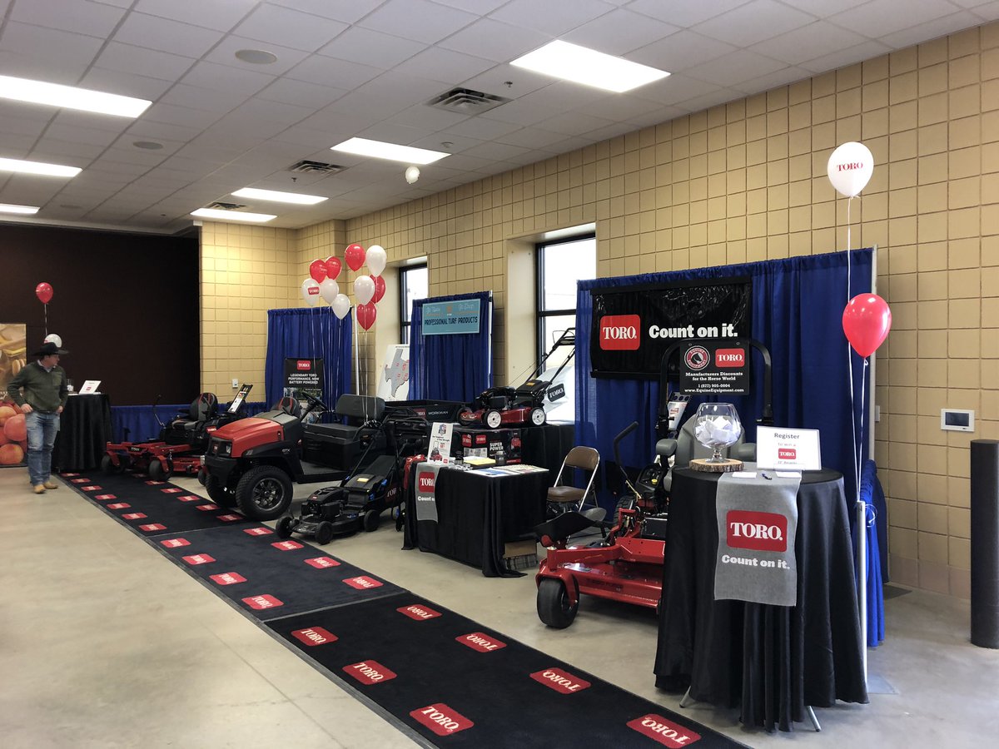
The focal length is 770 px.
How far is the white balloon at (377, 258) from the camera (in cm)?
846.1
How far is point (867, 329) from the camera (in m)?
4.117
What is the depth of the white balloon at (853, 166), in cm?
436.3
